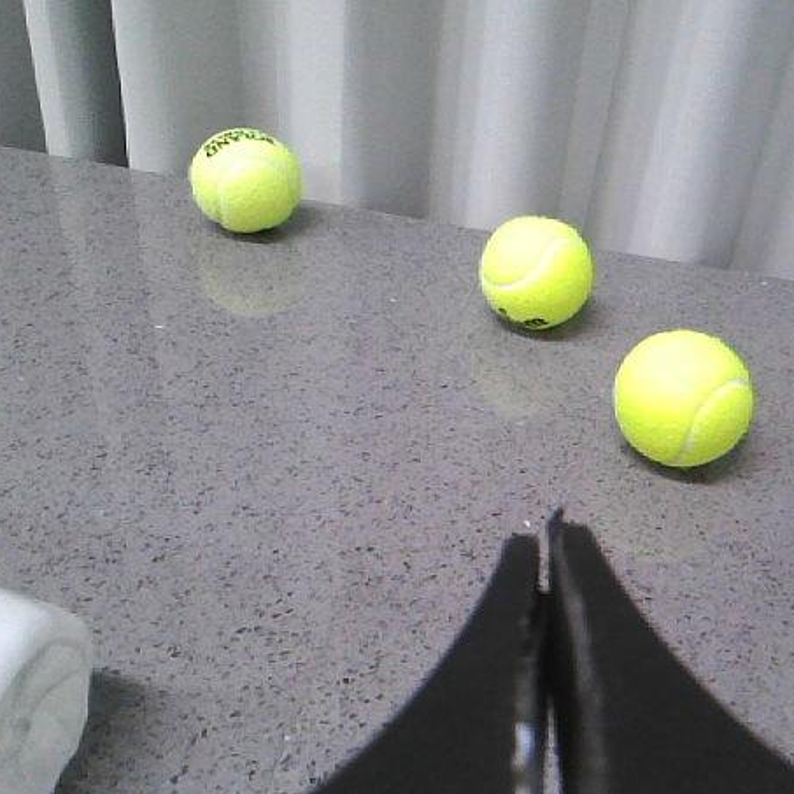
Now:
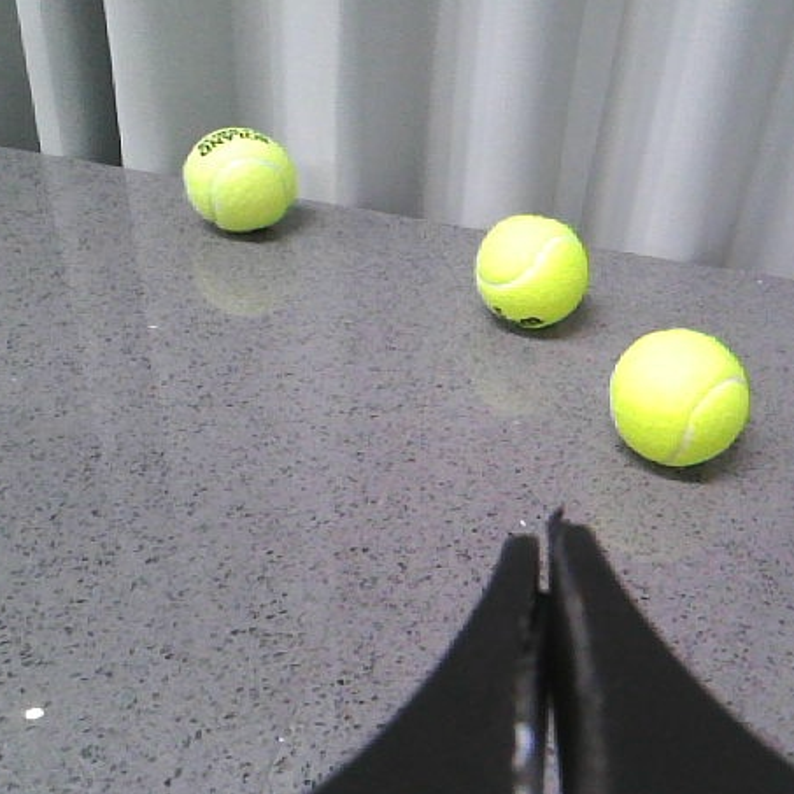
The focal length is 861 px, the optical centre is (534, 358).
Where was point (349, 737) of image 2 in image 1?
[354, 735]
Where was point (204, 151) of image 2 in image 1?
[210, 152]
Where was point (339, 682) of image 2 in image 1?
[344, 681]
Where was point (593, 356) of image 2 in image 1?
[597, 357]
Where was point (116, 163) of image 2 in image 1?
[122, 164]
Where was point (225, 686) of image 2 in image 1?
[230, 684]
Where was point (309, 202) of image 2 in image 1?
[314, 203]
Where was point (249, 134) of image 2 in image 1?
[255, 135]
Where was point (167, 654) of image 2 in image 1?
[173, 652]
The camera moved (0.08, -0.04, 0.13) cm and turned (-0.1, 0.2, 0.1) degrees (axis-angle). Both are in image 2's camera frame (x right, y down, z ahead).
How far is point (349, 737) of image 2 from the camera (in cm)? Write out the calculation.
Same point in image 1: (354, 735)
Lens distortion: small
With the camera's turn undone = (354, 735) rotated by (0.1, -0.2, -0.1) degrees = (352, 734)
Disparity in x = 352 - 349 = 3 px, too small to triangulate
Depth by eye ≈ 28.4 cm
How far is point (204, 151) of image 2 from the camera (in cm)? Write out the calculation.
Same point in image 1: (210, 152)
Lens distortion: small
With the camera's turn undone = (210, 152) rotated by (0.1, -0.2, -0.1) degrees = (206, 151)
Disparity in x = 206 - 204 = 2 px, too small to triangulate
Depth by eye ≈ 54.5 cm
